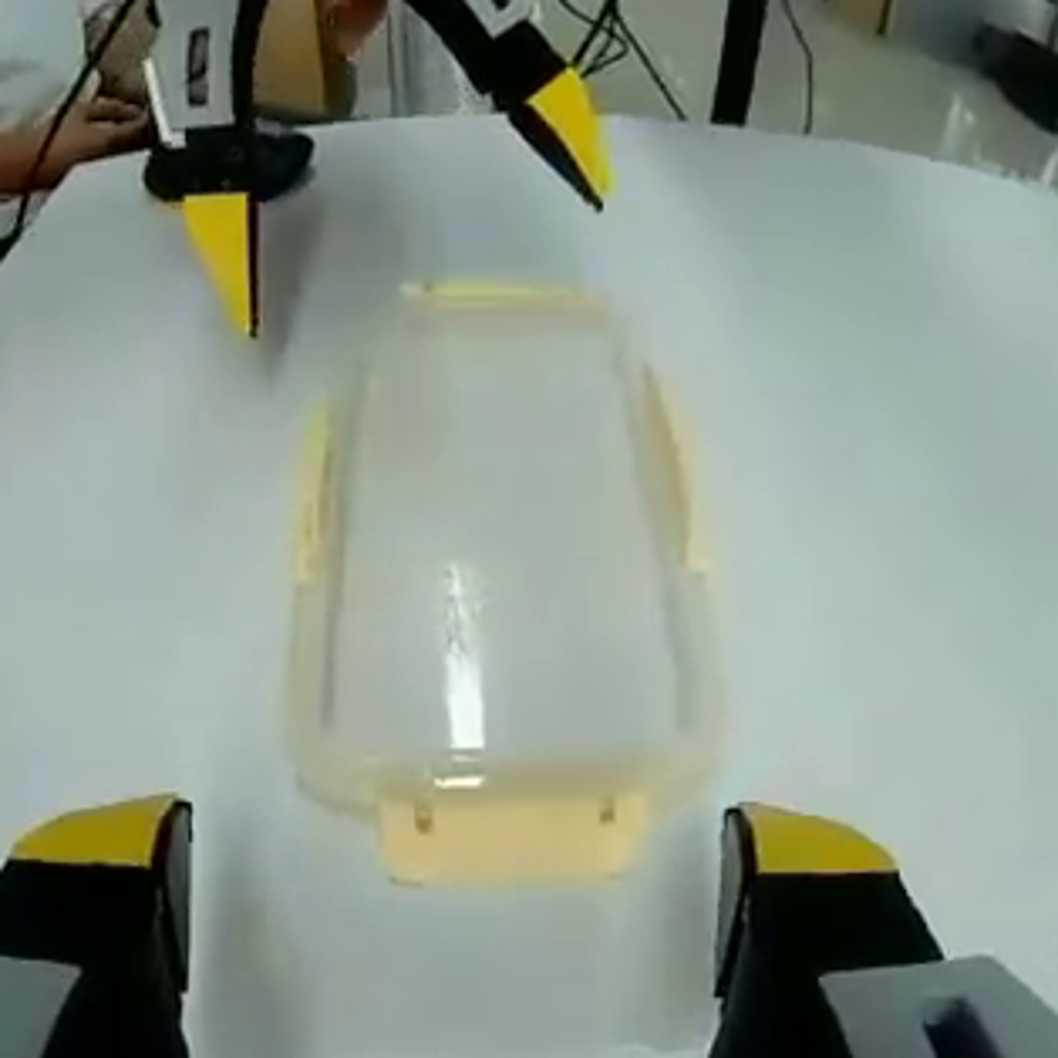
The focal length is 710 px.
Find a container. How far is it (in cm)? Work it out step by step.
Position in the image: (490, 581)
Opposite edges: (294, 581), (702, 581)
Size in the image = 702 - 294 = 408 px
Real size ~ 11.5 cm
Distance = focal length * real size / size in the image = 710 * 11.5 / 408 = 20.0 cm
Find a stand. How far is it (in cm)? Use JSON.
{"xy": [742, 8], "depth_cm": 48.7}
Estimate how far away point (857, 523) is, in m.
0.199
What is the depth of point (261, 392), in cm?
24.6
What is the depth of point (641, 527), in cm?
20.3
